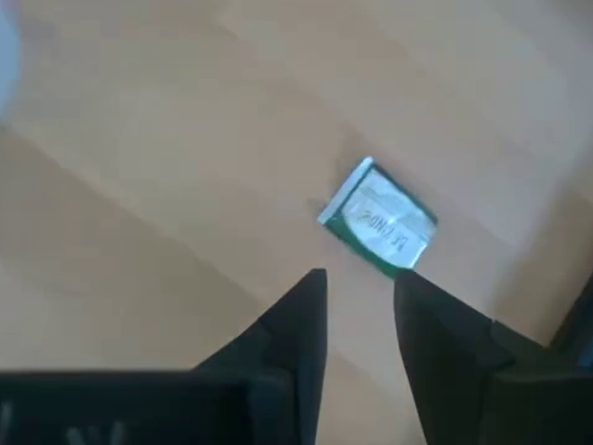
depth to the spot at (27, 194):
0.18 meters
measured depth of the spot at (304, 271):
0.19 meters
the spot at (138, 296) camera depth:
0.18 meters
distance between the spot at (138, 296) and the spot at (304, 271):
0.08 meters
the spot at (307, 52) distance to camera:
0.19 meters
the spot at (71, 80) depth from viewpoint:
0.18 meters
